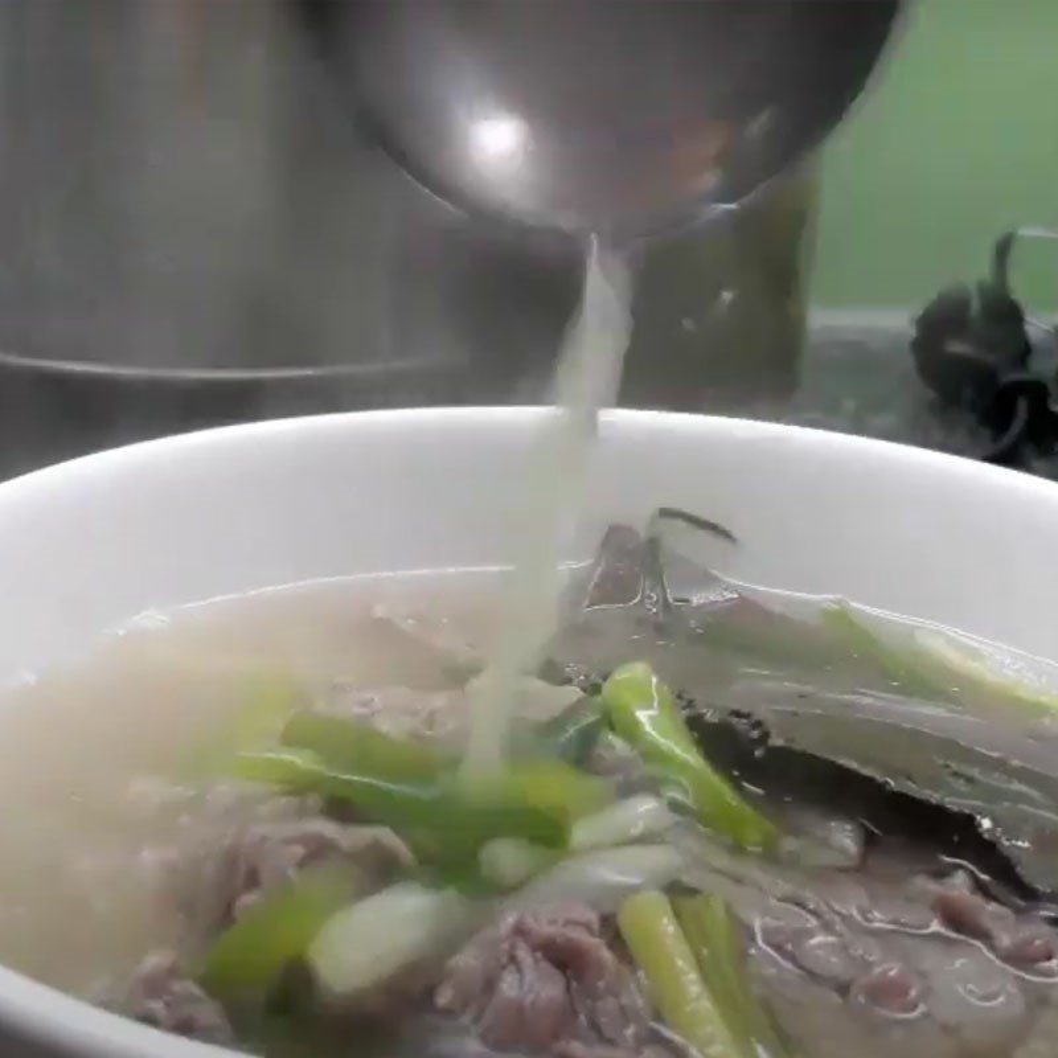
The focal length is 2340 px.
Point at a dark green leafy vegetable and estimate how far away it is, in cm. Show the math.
Position in the image: (445, 800)
Opposite edges: (238, 776), (601, 806)
Span in pixels = √((601 − 238)² + (806 − 776)²) = 364 px
Actual span ≈ 5.5 cm
Depth = focal length × actual span / span in pixels = 2340 × 5.5 / 364 = 35.4 cm
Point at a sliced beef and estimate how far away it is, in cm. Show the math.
Position in the image: (439, 708)
Opposite edges: (320, 710), (579, 694)
Span in pixels = √((579 − 320)² + (710 − 694)²) = 259 px
Actual span ≈ 4.3 cm
Depth = focal length × actual span / span in pixels = 2340 × 4.3 / 259 = 38.8 cm
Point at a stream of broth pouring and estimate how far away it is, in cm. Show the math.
Position in the image: (554, 495)
Opposite edges: (479, 773), (618, 253)
Span in pixels = √((618 − 479)² + (773 − 253)²) = 538 px
Actual span ≈ 9.1 cm
Depth = focal length × actual span / span in pixels = 2340 × 9.1 / 538 = 39.6 cm
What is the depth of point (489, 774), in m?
0.357
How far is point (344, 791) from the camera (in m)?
0.357
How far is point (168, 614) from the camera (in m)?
0.422
